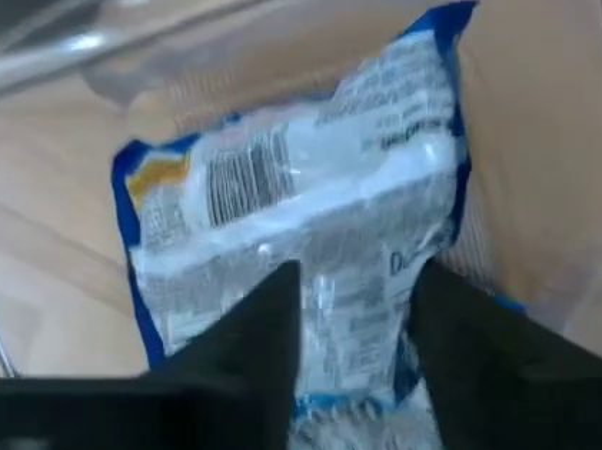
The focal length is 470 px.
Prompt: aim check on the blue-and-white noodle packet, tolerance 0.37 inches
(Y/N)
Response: N

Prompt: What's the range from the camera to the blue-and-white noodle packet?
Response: 4.4 inches

